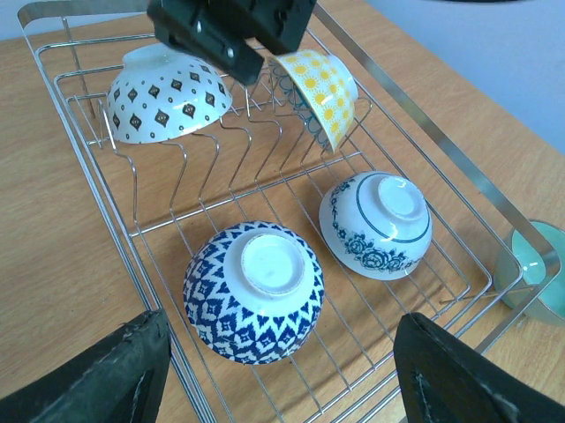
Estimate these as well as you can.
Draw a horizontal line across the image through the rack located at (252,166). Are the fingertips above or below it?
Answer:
below
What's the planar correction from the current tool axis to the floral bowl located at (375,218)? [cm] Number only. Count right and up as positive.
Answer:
+8.1, -6.9
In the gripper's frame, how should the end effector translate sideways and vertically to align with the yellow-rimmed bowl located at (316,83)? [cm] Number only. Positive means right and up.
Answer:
+2.8, +3.8
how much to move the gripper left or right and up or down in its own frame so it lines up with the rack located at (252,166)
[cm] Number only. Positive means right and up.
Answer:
-3.7, -5.7
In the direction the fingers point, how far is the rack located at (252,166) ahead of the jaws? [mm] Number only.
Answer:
305
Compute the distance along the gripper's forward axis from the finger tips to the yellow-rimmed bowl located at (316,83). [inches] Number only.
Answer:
10.2
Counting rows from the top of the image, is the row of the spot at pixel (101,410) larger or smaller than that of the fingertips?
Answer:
larger
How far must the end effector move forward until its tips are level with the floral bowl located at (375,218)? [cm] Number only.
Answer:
20.3
